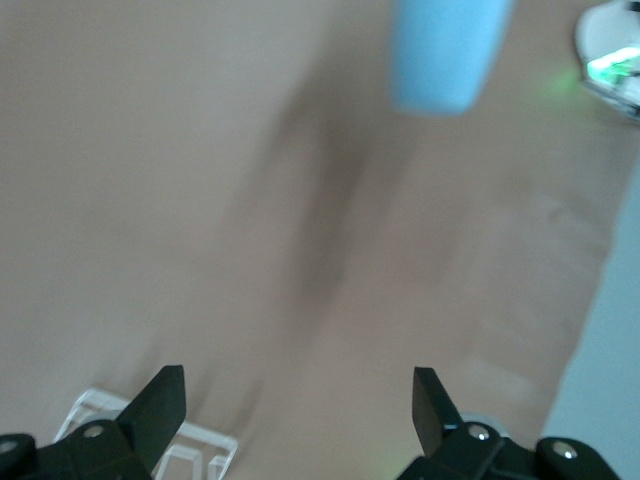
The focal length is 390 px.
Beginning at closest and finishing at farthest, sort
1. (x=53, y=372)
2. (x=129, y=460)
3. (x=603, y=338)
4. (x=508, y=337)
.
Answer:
1. (x=129, y=460)
2. (x=53, y=372)
3. (x=508, y=337)
4. (x=603, y=338)

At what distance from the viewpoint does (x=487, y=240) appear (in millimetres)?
717

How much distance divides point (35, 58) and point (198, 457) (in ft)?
1.989

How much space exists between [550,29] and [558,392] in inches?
28.37

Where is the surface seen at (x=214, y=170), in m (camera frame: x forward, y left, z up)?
(0.584, 0.164, 0.111)

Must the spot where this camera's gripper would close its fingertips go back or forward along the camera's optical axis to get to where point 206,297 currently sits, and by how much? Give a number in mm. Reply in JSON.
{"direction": "forward", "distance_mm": 415}

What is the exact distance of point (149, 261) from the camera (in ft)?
1.831

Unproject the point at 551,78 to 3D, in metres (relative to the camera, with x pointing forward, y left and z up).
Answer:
(0.763, -0.454, 0.329)

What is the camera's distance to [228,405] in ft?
1.925

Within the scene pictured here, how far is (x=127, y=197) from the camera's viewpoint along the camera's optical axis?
55.0 cm

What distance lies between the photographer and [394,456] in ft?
2.172

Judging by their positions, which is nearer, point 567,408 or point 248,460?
point 248,460

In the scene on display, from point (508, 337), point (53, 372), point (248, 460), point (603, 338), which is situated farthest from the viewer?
point (603, 338)

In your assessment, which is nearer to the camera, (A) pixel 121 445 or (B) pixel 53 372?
(A) pixel 121 445

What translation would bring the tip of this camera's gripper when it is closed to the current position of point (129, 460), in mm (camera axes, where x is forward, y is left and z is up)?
(-78, 33, 13)

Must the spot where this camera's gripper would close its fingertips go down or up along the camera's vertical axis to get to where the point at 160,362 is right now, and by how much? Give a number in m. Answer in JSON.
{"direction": "down", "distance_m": 0.110}

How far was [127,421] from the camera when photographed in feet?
0.376

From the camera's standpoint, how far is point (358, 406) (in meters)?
0.645

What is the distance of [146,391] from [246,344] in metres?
0.483

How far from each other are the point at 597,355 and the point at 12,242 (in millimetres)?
1042

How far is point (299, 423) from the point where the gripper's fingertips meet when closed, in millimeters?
506

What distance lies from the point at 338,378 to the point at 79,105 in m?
0.560

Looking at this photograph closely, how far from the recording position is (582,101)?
784 millimetres

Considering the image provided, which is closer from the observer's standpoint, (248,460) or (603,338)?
(248,460)

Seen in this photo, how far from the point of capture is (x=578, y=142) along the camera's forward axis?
78.0 centimetres

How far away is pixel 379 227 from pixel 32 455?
59.0cm

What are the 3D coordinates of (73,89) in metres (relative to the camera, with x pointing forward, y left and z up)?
(0.532, 0.346, 0.215)
